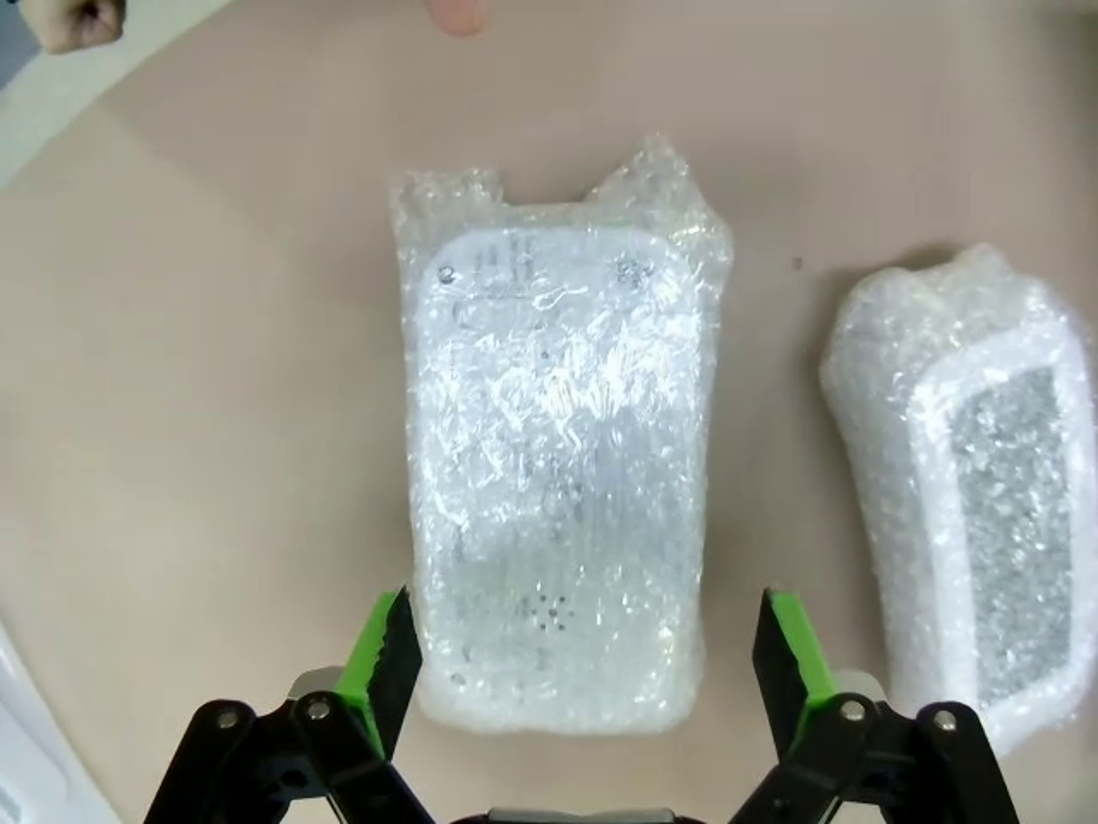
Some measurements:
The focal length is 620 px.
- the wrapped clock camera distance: 15 centimetres
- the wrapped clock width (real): 8 centimetres
